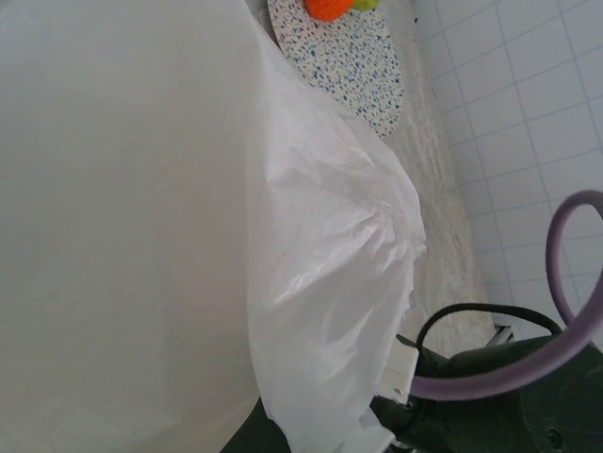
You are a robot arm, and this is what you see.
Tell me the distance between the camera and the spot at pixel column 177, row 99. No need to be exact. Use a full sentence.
The spot at pixel column 177, row 99 appears at a camera distance of 30 centimetres.
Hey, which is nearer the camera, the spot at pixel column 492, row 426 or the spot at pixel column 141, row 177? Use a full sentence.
Looking at the spot at pixel column 492, row 426 and the spot at pixel column 141, row 177, what sits nearer the lens is the spot at pixel column 492, row 426.
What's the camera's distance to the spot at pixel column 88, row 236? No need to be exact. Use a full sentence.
The distance from the camera to the spot at pixel column 88, row 236 is 23 centimetres.
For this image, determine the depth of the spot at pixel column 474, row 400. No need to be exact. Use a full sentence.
The distance from the camera to the spot at pixel column 474, row 400 is 17 centimetres.
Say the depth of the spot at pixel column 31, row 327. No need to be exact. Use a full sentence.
The distance from the camera to the spot at pixel column 31, row 327 is 21 centimetres.
